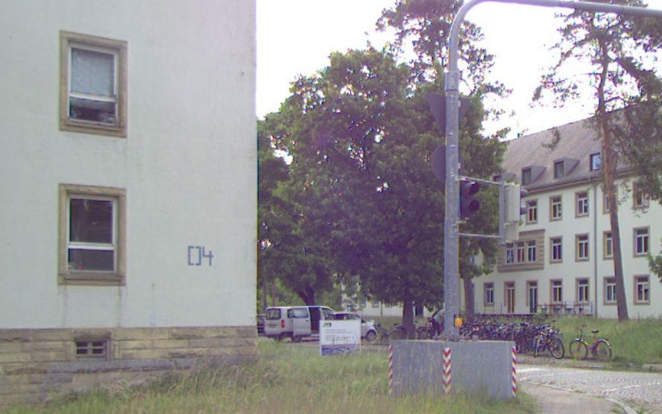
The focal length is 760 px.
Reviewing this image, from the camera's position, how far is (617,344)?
79.2ft

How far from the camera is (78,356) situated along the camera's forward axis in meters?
17.7

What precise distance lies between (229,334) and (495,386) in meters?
9.77

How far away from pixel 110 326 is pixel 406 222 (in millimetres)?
16316

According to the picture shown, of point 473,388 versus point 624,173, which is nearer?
point 473,388

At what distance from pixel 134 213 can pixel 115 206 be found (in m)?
0.49

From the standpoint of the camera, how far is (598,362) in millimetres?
20556

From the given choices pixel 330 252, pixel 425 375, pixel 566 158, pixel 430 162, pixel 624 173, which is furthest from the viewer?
pixel 566 158

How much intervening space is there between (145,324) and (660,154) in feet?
58.5

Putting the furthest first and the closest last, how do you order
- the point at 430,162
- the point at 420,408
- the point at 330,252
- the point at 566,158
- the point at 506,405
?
the point at 566,158, the point at 330,252, the point at 430,162, the point at 506,405, the point at 420,408

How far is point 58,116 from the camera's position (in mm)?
18101

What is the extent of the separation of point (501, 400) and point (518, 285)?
59.5 m

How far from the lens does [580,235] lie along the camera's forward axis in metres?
62.2

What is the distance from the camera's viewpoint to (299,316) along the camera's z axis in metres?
40.7

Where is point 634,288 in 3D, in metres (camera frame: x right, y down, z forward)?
(23.53, 6.08, 57.51)

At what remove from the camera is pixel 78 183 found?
1812cm

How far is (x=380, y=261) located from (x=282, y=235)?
18.4m

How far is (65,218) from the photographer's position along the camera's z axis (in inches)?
822

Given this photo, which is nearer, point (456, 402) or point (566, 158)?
point (456, 402)

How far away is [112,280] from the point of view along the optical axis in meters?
18.3

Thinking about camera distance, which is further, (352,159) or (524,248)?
(524,248)

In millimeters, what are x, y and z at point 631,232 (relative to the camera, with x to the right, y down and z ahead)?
(23186, 1906, 57613)

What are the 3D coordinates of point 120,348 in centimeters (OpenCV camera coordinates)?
(-504, 330, 1818)
